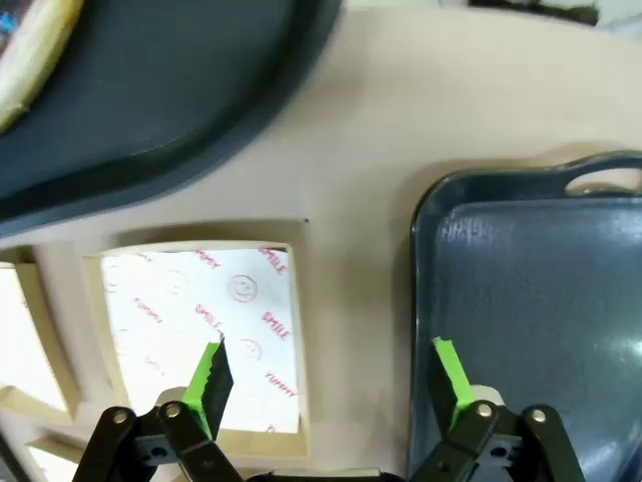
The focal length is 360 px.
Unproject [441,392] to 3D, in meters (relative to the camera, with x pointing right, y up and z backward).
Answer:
(0.040, -0.048, -0.112)

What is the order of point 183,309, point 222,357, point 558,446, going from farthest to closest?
point 183,309 → point 222,357 → point 558,446

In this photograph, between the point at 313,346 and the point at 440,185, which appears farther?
the point at 313,346

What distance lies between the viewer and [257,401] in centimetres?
23.9

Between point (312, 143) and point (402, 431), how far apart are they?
0.206 meters

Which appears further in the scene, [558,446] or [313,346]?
[313,346]

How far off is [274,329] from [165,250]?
3.35 inches

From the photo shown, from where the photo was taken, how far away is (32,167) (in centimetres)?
20.8

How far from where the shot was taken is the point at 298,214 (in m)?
0.207

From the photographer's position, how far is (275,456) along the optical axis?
0.793 feet

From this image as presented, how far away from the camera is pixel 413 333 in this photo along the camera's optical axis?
18.7 centimetres

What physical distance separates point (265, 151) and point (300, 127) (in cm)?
2.4

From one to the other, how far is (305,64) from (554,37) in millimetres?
163

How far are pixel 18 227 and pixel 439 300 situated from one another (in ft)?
0.966

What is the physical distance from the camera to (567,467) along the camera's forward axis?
2.46 inches

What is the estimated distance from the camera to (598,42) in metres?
0.168

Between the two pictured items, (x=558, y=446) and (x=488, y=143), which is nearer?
(x=558, y=446)

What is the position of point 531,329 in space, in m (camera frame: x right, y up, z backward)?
(0.139, -0.052, -0.211)

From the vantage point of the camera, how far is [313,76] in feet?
0.621

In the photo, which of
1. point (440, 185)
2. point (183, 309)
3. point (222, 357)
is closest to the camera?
point (222, 357)

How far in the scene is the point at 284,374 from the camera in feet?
0.756

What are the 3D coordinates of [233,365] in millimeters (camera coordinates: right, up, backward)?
(-60, -77, -233)
